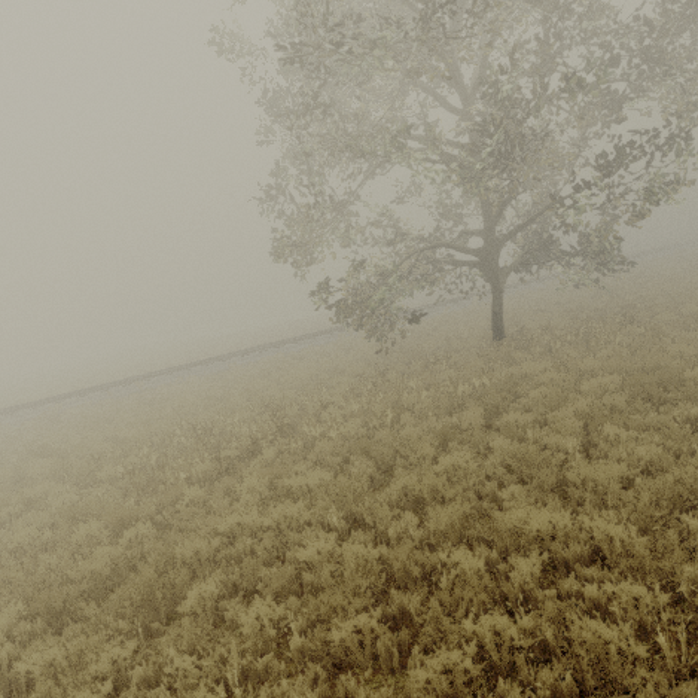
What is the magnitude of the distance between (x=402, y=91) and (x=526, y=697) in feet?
61.4

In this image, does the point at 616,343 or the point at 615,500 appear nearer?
the point at 615,500

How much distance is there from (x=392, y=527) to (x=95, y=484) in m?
7.87

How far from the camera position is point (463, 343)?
1839 cm

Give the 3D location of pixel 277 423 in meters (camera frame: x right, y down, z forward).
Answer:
(-1.70, 1.82, 11.22)

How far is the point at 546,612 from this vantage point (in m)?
4.28

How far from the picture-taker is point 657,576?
427cm

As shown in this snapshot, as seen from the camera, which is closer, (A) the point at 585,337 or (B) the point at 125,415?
(A) the point at 585,337

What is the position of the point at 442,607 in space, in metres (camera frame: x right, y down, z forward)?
(0.94, 2.61, 4.61)

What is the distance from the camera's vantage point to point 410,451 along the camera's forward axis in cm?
865

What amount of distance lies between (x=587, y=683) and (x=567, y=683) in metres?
0.26

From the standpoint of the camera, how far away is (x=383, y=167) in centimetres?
1991

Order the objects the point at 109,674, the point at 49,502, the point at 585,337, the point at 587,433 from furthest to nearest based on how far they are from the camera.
the point at 585,337 > the point at 49,502 > the point at 587,433 > the point at 109,674

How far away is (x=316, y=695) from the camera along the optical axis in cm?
387

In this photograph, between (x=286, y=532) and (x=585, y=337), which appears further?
(x=585, y=337)

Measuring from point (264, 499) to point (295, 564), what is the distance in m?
2.16

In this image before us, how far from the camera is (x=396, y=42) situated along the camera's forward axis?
1240cm

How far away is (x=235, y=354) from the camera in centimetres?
2784

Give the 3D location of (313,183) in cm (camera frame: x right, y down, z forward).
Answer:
(-108, -489, 1468)

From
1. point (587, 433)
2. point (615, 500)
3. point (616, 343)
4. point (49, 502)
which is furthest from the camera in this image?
point (616, 343)

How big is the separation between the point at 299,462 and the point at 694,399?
7.53m

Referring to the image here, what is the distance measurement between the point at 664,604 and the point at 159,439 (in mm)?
11643

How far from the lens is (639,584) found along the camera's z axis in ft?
14.1
